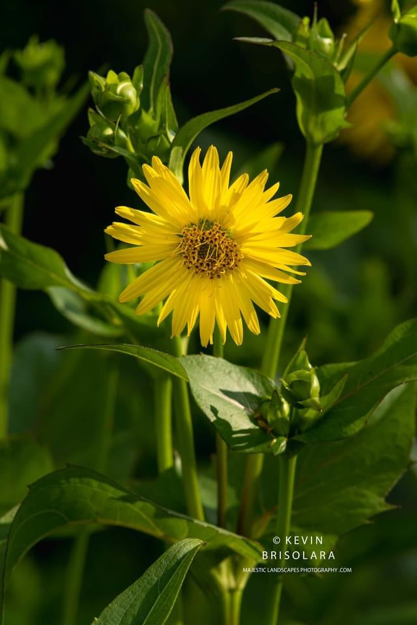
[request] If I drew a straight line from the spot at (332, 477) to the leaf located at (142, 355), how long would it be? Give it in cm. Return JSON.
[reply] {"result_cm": 12.9}
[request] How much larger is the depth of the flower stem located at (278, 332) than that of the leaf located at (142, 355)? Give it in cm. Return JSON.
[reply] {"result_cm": 7.5}
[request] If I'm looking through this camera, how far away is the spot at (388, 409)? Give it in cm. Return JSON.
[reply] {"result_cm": 50.3}
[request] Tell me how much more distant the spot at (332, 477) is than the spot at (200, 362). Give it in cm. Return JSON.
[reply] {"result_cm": 7.4}
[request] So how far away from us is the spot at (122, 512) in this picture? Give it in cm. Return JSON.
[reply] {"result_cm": 44.8}
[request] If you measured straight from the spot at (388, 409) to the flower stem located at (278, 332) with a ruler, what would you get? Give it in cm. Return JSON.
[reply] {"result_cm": 6.2}
